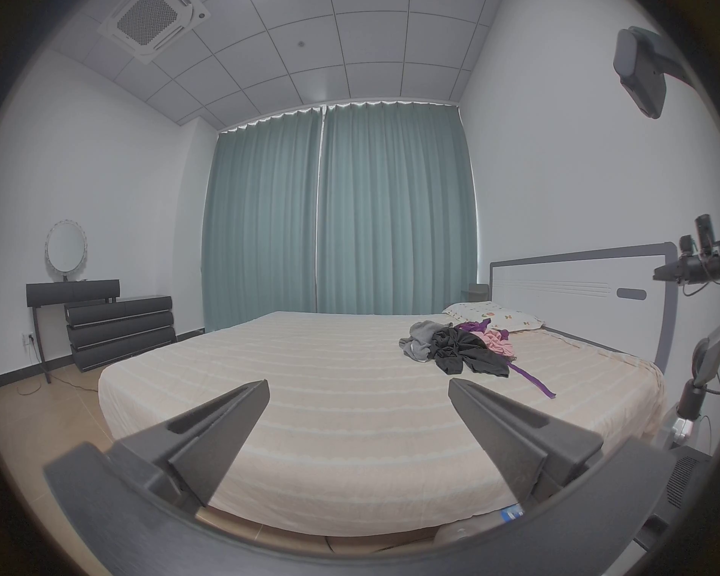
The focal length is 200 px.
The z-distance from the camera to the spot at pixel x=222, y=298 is 213.8 centimeters.
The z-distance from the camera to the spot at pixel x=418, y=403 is 44.3 centimeters.
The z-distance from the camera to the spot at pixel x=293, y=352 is 76.5 centimeters.
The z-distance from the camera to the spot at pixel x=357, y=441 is 32.2 centimeters.
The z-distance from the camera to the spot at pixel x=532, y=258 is 103.2 centimeters.
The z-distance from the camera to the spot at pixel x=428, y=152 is 184.4 centimeters.
